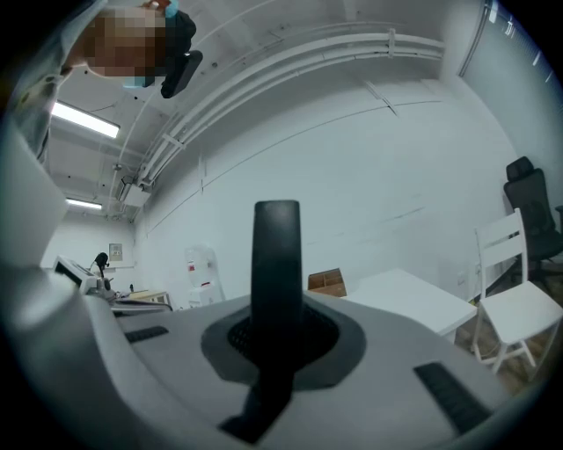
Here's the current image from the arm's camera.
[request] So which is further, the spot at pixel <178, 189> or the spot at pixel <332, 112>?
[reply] the spot at pixel <178, 189>
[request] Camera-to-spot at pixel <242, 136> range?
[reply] approx. 1.558 m
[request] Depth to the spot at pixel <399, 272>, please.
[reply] approx. 0.622 m
